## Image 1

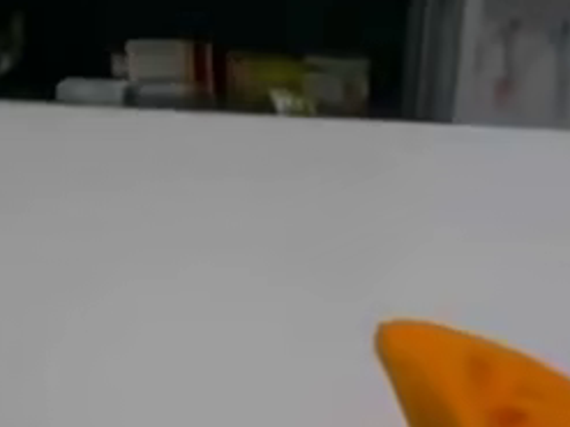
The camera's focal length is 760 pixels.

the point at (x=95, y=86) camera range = 170.6cm.
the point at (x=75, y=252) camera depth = 44.4cm.
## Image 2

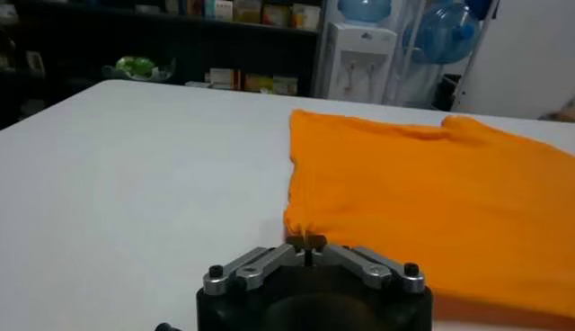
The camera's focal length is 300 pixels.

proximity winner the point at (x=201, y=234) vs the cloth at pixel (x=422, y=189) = The point at (x=201, y=234).
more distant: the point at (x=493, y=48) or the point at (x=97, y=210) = The point at (x=493, y=48).
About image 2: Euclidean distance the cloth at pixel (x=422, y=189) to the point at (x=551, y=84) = 230.1cm.
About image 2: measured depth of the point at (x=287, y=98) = 68.0cm.
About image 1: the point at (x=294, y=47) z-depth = 184.0cm.
